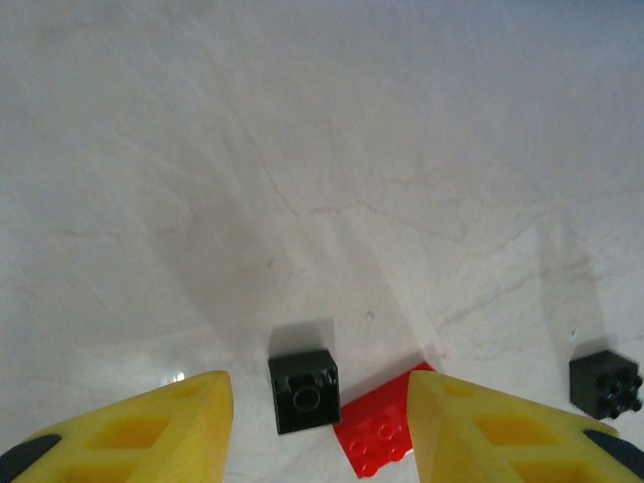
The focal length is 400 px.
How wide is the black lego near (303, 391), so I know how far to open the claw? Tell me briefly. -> About 3.1 centimetres, judging by the image.
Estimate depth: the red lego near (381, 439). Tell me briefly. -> 20.5 centimetres from the camera.
